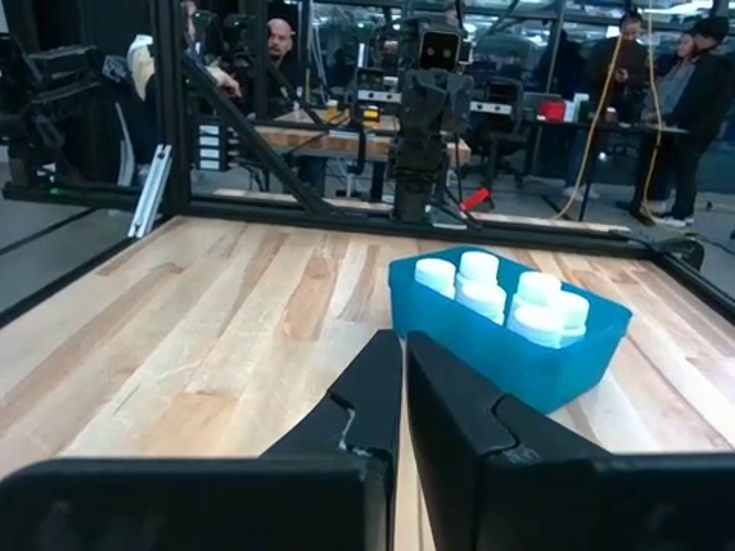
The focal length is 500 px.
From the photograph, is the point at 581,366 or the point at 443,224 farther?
the point at 443,224

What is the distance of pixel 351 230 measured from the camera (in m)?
0.765

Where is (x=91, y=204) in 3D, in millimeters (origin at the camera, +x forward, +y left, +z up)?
(785, 439, 113)

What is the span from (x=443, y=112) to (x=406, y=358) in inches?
21.08

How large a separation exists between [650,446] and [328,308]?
305 millimetres

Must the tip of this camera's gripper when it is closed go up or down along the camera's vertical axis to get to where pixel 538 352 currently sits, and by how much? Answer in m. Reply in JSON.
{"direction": "down", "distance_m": 0.036}

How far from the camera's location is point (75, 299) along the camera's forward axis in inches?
19.35

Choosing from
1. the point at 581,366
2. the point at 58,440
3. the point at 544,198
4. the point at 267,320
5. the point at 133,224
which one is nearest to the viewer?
the point at 58,440

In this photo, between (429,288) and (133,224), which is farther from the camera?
(133,224)

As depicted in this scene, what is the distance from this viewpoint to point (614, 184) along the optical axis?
16.098 feet

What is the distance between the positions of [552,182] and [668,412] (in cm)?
504.9

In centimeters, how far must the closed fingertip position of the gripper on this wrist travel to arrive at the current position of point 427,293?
31.3

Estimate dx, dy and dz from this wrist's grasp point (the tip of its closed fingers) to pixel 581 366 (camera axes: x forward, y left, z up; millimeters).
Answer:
(267, -151, -51)

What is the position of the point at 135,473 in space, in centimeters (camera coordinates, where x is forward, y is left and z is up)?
(3.4, 1.6, -1.4)

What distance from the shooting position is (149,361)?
0.404 meters

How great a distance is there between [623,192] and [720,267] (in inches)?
68.56

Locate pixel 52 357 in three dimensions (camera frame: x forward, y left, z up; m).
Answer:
(0.398, 0.253, -0.066)

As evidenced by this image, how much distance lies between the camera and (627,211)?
4.811 meters

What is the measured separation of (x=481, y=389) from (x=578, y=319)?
0.347 m

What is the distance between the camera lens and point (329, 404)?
7.2 cm

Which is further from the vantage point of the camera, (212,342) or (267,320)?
(267,320)

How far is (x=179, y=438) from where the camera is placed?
328 millimetres

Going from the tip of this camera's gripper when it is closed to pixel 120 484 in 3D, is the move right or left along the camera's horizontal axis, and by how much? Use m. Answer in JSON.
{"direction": "left", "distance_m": 0.027}

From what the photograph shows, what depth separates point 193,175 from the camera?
83.3 cm

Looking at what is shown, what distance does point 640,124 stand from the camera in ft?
13.533

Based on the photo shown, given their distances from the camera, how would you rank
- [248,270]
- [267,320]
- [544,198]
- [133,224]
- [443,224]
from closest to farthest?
[267,320]
[248,270]
[133,224]
[443,224]
[544,198]

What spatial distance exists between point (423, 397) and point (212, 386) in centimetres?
32.6
